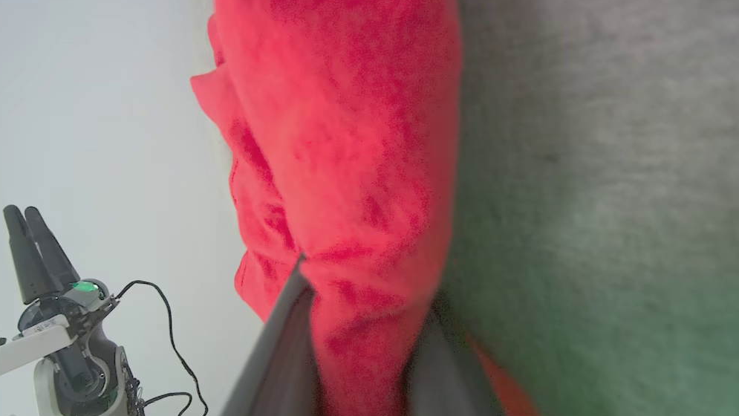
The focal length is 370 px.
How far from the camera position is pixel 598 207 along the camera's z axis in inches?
2.70

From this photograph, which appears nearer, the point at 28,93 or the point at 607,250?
the point at 607,250

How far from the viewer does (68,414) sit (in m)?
0.290

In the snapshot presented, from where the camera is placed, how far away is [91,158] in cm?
72.9

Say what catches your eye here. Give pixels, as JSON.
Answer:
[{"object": "red shirt", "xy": [336, 73]}]

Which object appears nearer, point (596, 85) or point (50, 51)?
point (596, 85)

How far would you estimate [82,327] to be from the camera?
0.295 m

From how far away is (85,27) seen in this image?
0.688 m

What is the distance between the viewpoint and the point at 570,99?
0.219ft

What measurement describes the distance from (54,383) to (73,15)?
73.6 centimetres

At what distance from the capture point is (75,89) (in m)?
0.697

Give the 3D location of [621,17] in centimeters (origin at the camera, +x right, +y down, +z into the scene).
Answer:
(4.0, -3.0, 5.6)

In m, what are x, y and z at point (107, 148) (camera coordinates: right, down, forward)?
(-0.554, -0.125, 0.740)

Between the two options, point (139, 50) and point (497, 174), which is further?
point (139, 50)

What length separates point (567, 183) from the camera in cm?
7.2

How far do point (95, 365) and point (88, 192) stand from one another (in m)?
0.551

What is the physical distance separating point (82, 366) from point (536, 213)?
37.2 centimetres

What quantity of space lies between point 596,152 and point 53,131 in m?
0.932
